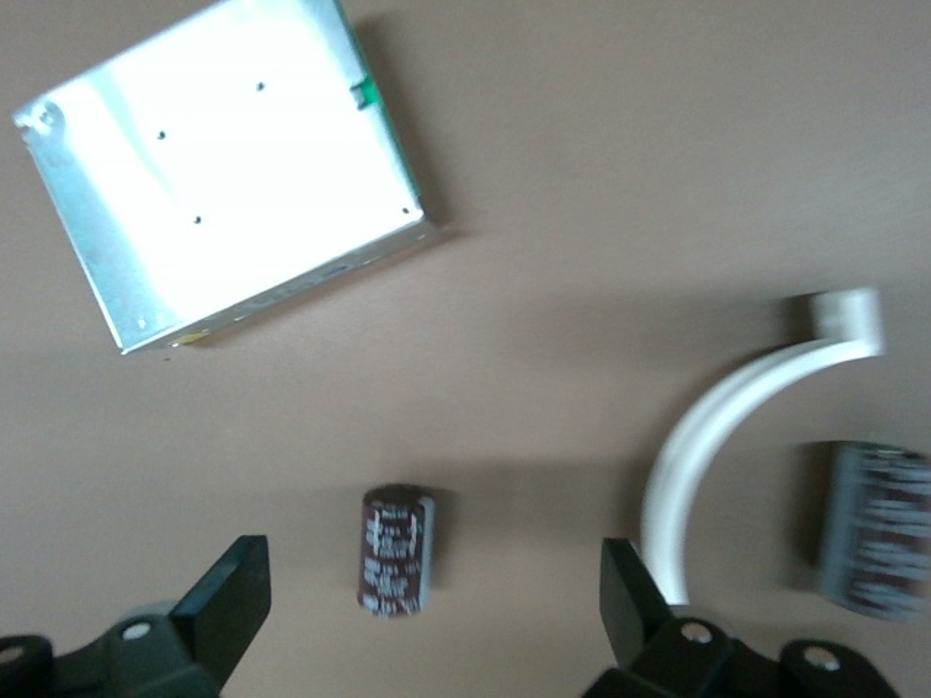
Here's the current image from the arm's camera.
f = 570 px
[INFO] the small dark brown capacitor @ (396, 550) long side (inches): 2.1
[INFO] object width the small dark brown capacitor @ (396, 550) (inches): 1.2
